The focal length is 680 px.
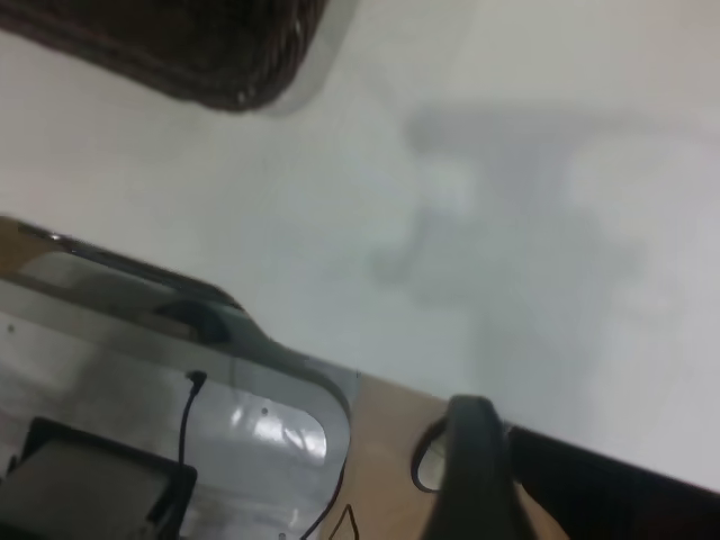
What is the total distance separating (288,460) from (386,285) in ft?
1.360

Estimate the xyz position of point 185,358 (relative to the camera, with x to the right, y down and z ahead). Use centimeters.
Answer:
(-19.2, 9.4, 78.2)

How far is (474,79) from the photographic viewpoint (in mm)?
402

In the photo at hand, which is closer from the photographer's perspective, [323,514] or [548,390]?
[548,390]

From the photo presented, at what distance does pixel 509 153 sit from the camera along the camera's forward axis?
409 millimetres

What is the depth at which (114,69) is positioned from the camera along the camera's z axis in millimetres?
319

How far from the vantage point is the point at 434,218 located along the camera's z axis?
16.49 inches

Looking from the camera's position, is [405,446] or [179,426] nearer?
[179,426]

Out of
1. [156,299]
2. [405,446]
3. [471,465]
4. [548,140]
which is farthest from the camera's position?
[405,446]

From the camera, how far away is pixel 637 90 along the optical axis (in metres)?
0.398

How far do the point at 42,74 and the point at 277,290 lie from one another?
19.2 cm

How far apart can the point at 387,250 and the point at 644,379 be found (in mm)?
179

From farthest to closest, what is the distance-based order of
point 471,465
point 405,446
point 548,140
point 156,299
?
point 405,446
point 156,299
point 548,140
point 471,465

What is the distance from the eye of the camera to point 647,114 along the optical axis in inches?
15.76

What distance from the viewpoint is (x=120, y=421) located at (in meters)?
0.784

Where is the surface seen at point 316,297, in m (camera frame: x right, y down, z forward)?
(-0.024, 0.014, 0.433)

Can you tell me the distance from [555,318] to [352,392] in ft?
1.467

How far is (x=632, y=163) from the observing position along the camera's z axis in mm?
406

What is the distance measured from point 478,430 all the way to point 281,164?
33.0 centimetres

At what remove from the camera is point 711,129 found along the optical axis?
400mm

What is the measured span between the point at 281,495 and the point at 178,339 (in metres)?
0.215

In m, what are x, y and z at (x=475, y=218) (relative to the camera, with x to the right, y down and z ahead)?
(0.074, -0.035, 0.417)

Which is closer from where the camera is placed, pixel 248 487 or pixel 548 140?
pixel 548 140
